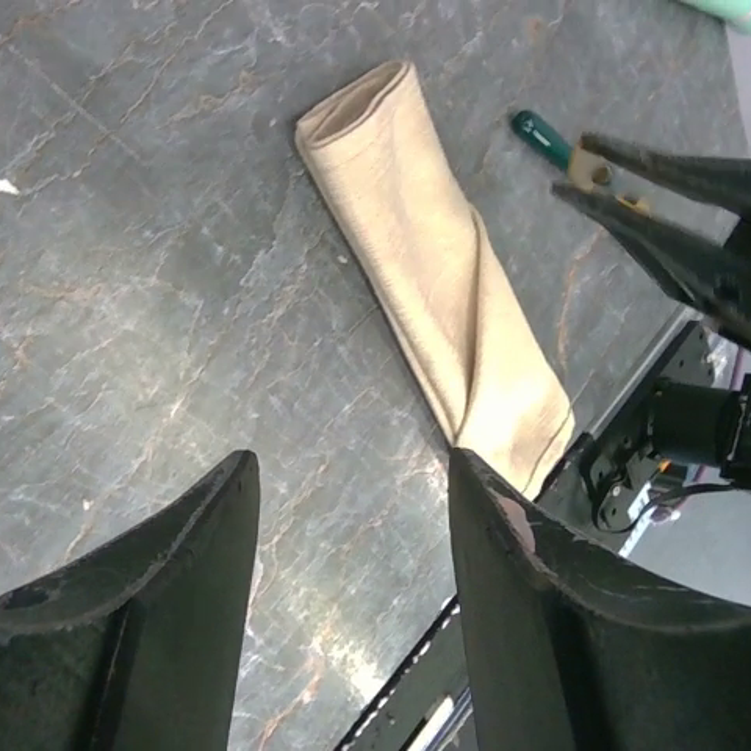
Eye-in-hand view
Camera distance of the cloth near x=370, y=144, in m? Looks like 0.307m.
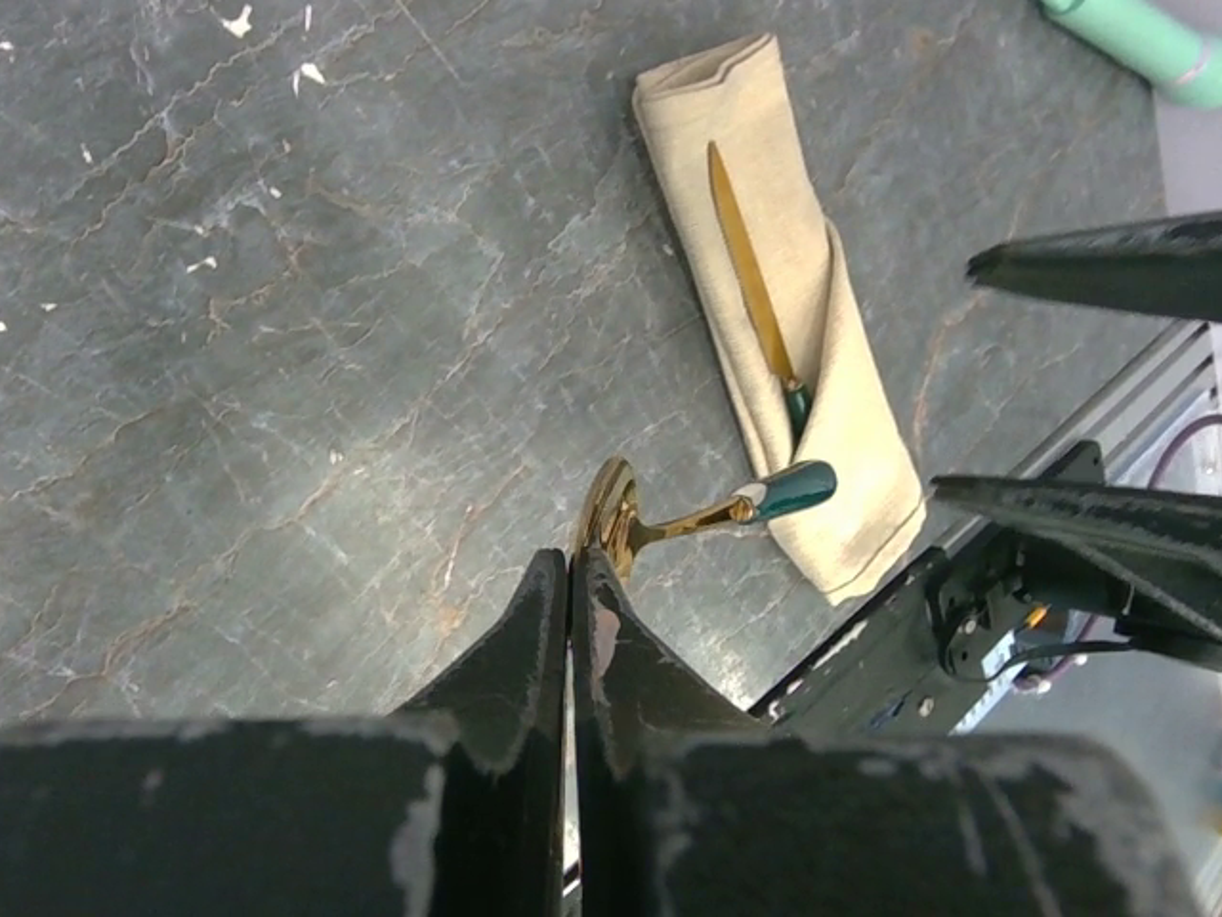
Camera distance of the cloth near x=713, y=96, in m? Looks like 0.323m.
